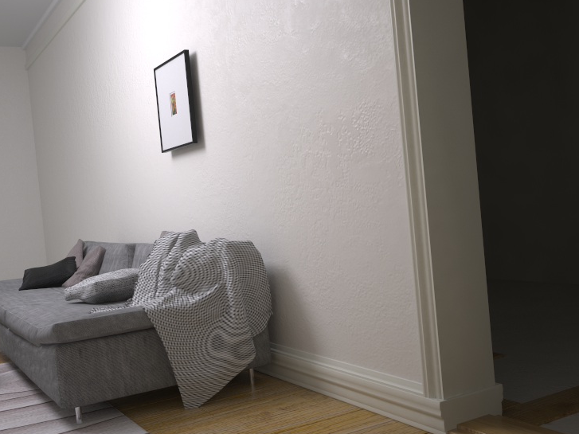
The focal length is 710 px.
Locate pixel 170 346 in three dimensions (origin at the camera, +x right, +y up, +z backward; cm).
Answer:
(-56, -61, -331)

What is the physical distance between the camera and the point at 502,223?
678 cm

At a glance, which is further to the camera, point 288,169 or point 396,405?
point 288,169

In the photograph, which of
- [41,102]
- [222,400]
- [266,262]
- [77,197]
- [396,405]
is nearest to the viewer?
[396,405]

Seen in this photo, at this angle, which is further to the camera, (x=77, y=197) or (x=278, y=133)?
(x=77, y=197)

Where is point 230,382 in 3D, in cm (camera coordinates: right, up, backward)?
(-31, -88, -376)

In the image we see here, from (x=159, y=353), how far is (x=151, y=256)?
2.13ft

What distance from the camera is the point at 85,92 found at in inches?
263

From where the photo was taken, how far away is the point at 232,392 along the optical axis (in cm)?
355

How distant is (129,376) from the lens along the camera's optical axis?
10.8ft

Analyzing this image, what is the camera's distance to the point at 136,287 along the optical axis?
3799 millimetres

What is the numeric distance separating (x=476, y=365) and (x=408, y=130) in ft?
3.09

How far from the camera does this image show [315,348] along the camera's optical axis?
3.42 metres

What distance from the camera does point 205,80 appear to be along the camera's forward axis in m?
4.26

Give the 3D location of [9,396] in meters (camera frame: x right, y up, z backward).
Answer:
(-1.53, -0.98, -3.87)

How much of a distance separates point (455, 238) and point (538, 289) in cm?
369

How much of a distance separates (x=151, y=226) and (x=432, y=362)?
3176mm

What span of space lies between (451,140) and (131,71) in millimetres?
3431

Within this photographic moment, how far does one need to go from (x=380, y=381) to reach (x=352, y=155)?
958 mm

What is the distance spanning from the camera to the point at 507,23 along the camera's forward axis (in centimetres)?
650

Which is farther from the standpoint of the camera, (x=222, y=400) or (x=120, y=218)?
(x=120, y=218)

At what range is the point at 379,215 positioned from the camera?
2883 millimetres

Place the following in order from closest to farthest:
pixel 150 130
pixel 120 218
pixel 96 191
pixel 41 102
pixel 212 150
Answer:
pixel 212 150, pixel 150 130, pixel 120 218, pixel 96 191, pixel 41 102
